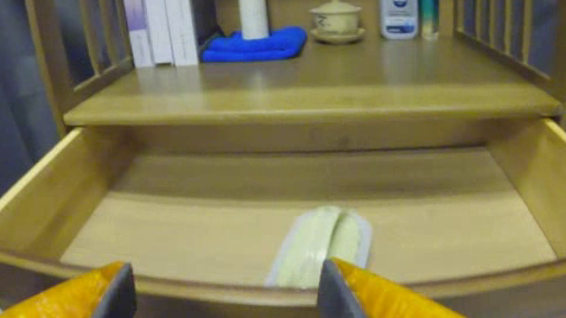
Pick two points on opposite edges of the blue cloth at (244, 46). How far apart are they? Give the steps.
True span ≈ 14.7 cm
Opposite edges: (203, 51), (305, 40)
Apparent span = sqrt((305 - 203)^2 + (51 - 40)^2) = 103 px
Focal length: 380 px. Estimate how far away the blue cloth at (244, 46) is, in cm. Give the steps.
Distance from the camera = focal length * true span / apparent span = 380 * 14.7 / 103 = 54.2 cm
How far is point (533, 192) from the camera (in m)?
0.292
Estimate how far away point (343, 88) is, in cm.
38.7
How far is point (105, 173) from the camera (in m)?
0.428
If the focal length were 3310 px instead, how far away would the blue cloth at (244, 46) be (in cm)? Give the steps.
Distance from the camera = focal length * true span / apparent span = 3310 * 14.7 / 103 = 472.4 cm
